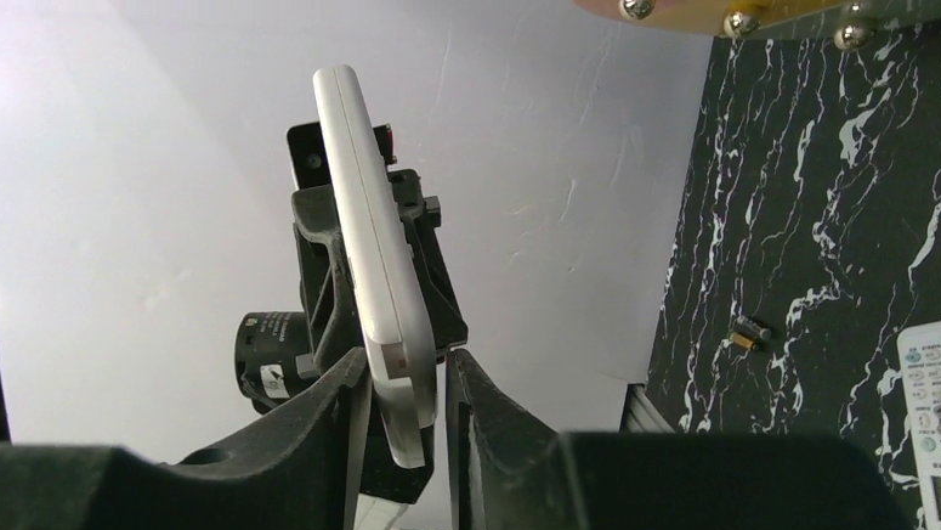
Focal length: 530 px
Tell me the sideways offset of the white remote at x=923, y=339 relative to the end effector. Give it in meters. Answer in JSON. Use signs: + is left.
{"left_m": -0.315}
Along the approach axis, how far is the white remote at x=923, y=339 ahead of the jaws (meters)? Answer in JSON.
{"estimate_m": 0.102}
